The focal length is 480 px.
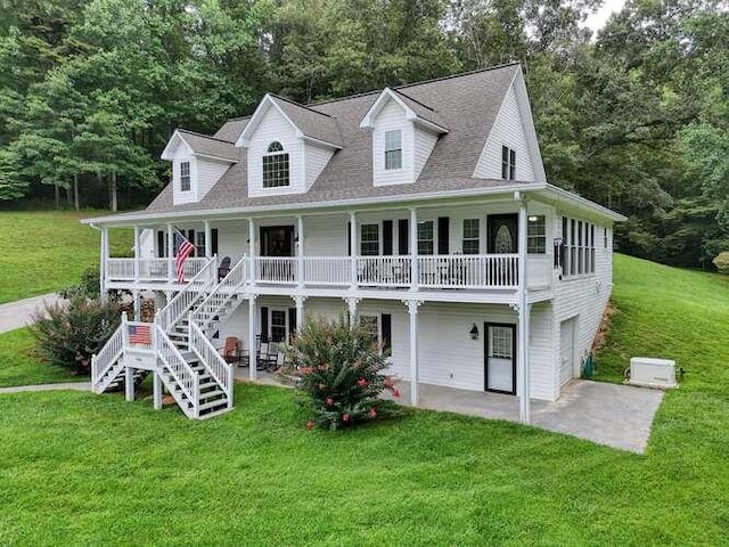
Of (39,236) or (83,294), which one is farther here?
(39,236)

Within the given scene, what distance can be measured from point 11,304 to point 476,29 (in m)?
30.1

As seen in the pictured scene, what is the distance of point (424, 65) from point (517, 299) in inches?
911

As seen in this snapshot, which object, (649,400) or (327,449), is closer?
(327,449)

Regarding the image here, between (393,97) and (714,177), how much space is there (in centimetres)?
1129

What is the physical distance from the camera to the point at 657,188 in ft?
97.0

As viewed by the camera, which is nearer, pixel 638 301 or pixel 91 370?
pixel 91 370

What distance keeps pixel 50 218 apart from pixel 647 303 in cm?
3704

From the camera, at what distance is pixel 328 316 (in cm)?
1591

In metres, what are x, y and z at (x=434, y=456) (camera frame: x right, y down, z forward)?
(1.31, 3.43, 9.05)

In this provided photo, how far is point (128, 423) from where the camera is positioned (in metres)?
11.3

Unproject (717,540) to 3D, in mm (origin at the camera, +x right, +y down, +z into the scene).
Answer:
(4677, 3543, 6402)

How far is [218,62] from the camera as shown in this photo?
128 ft

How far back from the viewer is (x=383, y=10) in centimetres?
3056

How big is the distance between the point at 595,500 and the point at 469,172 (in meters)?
8.59

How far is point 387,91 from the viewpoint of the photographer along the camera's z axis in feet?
45.0

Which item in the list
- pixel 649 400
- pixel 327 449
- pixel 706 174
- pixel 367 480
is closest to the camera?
pixel 367 480

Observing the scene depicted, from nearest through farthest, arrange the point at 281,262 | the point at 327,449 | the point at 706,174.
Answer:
the point at 327,449 < the point at 281,262 < the point at 706,174

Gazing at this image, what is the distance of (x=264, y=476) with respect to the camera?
8336 mm

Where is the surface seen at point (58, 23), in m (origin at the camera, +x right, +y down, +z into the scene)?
(-23.86, -19.51, 37.66)

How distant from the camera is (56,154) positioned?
3444cm

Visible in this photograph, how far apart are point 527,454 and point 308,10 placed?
1476 inches

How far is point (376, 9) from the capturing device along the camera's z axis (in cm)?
3034
